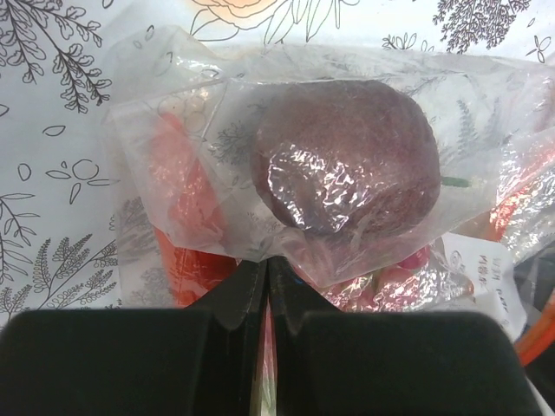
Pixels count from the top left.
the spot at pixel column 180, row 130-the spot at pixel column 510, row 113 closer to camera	The spot at pixel column 180, row 130.
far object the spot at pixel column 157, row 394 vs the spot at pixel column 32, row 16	The spot at pixel column 32, row 16.
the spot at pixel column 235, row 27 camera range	4 inches.
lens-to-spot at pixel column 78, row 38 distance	4 inches.
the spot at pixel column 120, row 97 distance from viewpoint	4 inches.
